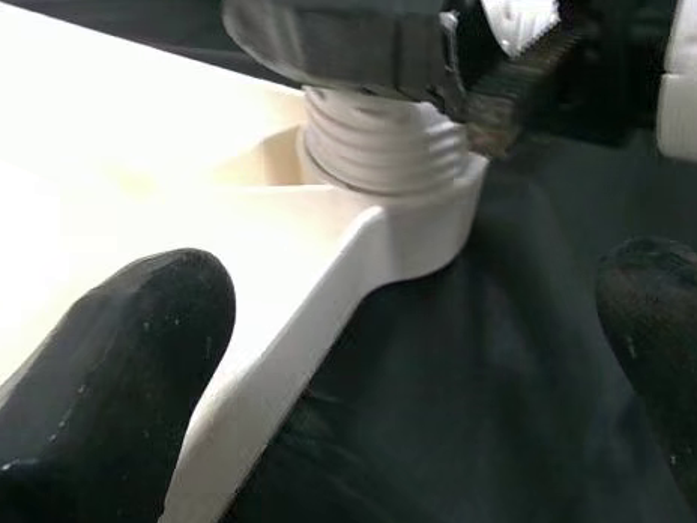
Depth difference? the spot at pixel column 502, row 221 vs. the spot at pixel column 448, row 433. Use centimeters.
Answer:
4.6
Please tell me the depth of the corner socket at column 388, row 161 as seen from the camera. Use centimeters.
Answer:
15.7
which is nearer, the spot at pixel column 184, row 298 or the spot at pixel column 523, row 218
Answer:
spot at pixel column 184, row 298
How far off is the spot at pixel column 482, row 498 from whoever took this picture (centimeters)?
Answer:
13.8
